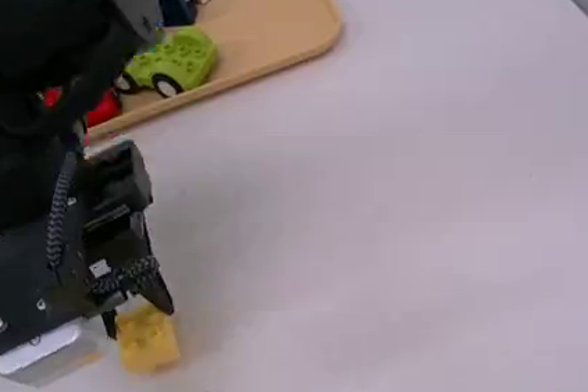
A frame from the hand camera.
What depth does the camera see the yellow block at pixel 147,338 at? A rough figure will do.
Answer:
33 cm
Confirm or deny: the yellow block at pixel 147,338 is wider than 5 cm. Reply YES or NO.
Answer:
NO
